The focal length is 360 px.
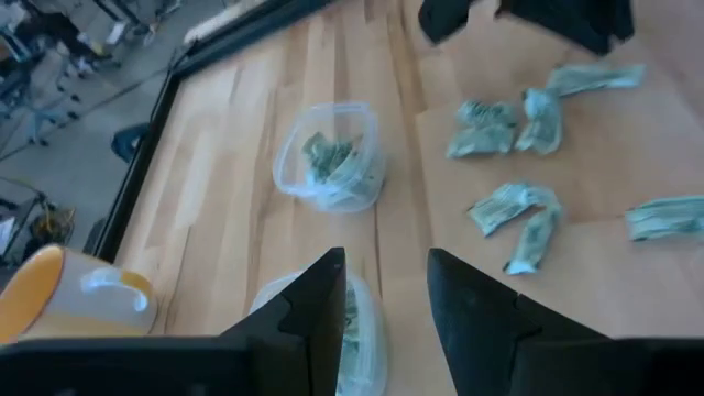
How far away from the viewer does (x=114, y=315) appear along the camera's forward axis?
1.032 feet

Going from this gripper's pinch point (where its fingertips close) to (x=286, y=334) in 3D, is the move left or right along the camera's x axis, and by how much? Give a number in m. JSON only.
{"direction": "left", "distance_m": 0.021}

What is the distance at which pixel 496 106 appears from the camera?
274mm

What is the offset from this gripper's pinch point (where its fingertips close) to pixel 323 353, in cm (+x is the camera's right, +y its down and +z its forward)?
(-1.6, 1.1, -3.8)

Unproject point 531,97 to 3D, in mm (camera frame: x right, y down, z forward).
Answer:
(129, -77, 259)

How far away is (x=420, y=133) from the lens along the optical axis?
0.31m

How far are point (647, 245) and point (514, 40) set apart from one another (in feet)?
0.68

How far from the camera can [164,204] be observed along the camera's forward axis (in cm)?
45.7

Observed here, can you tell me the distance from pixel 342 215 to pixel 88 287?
0.720ft

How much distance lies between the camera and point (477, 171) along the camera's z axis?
0.27 meters

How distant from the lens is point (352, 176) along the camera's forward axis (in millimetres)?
260

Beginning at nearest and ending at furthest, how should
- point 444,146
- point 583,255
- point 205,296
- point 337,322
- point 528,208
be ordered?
point 337,322 < point 583,255 < point 528,208 < point 444,146 < point 205,296

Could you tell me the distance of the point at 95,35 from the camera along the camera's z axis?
3800 mm

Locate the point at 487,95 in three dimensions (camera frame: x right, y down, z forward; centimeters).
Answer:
(11.1, -9.0, 29.7)

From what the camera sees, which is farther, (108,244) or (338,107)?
(108,244)

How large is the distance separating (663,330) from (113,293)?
390 millimetres

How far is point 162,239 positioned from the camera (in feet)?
1.39

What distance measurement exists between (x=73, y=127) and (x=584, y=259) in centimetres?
441.7

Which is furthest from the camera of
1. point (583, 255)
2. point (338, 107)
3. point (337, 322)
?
point (338, 107)

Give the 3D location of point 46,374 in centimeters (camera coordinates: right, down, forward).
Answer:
(-3.2, 1.8, 3.6)

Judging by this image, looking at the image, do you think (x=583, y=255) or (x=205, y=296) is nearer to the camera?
(x=583, y=255)

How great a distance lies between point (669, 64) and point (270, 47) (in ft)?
1.54

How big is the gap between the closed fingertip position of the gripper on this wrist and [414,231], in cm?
15.9

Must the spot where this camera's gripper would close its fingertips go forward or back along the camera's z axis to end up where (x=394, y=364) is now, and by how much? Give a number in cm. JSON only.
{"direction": "forward", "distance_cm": 11.7}

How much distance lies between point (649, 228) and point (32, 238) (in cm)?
376.0

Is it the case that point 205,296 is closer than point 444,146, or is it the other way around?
point 444,146

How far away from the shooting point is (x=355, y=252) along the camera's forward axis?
0.927 ft
